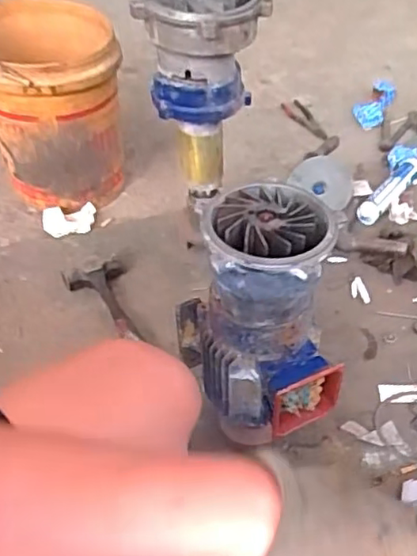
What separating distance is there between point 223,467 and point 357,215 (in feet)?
3.931

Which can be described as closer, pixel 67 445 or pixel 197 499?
pixel 197 499

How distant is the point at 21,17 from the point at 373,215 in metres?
0.902

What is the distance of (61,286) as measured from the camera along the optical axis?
1.292 metres

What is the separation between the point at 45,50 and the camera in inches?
59.72

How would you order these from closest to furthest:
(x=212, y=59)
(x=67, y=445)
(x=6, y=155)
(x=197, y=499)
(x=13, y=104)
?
(x=197, y=499)
(x=67, y=445)
(x=212, y=59)
(x=13, y=104)
(x=6, y=155)

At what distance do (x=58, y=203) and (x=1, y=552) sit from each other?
1224mm

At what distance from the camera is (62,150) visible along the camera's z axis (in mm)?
1421

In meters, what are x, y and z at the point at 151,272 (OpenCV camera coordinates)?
(-0.115, -0.003, 1.314)

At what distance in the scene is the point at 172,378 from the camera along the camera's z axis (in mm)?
585

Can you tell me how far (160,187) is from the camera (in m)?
1.543

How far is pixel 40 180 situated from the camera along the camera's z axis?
147.4 cm

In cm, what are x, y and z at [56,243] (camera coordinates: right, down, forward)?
(-33.2, -6.3, 142.0)

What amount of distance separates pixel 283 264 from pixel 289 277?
17 millimetres

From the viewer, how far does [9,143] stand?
4.712 feet

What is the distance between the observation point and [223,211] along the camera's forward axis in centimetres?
74.0

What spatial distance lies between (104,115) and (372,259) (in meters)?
0.656

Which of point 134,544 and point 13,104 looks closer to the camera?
point 134,544

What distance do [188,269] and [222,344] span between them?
0.528 metres

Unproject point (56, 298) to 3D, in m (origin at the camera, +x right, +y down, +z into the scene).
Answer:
(-0.304, 0.053, 1.271)

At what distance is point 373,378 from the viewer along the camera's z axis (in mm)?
1099

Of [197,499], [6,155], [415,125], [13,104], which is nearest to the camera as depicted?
[197,499]

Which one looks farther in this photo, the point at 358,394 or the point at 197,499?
the point at 358,394
